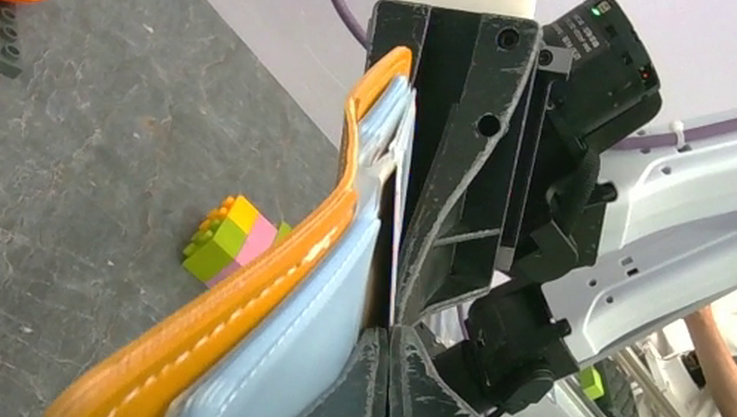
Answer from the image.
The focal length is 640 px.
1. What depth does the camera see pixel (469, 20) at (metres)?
About 0.234 metres.
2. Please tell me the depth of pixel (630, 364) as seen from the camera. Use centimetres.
About 130.6 centimetres.
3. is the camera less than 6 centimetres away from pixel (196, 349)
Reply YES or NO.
NO.
